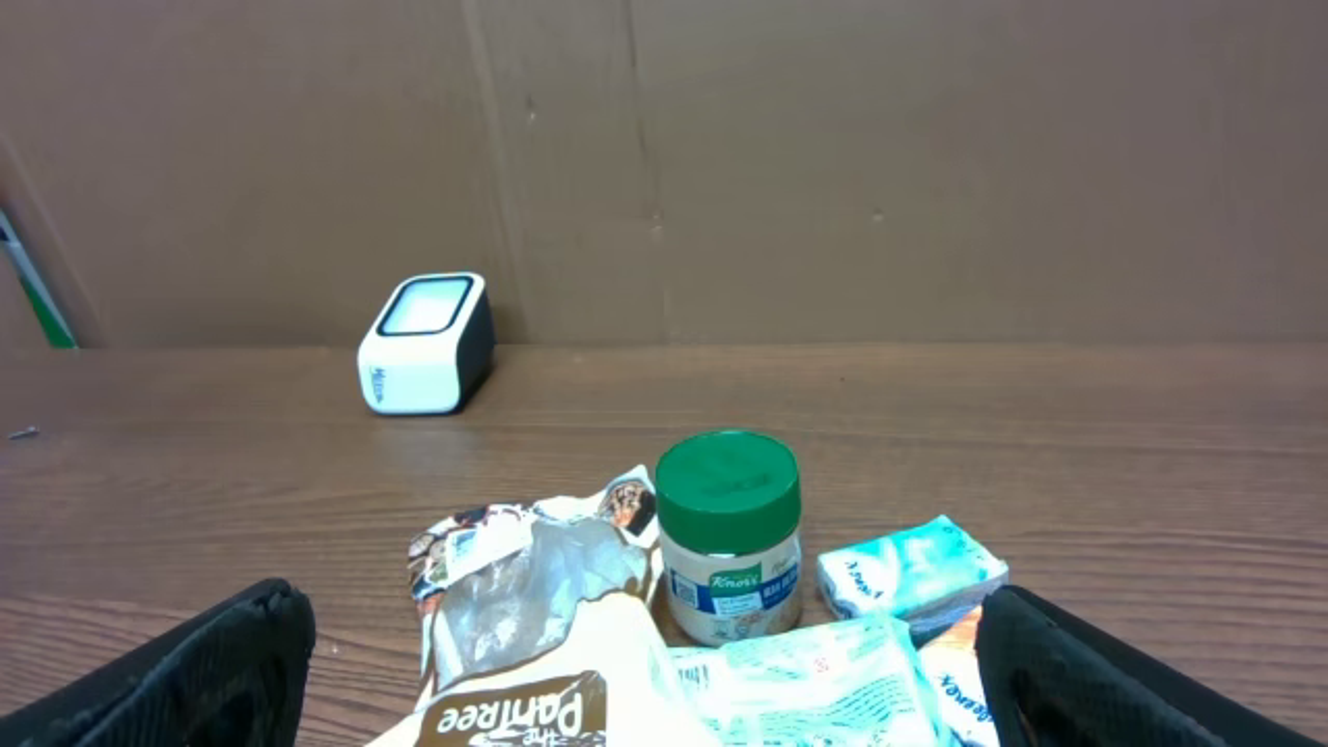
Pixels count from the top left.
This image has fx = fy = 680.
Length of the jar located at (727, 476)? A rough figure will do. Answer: It comes to about 0.09 m.
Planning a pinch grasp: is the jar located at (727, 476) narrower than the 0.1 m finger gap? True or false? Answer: True.
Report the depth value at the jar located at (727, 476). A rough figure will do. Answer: It's about 0.30 m away.
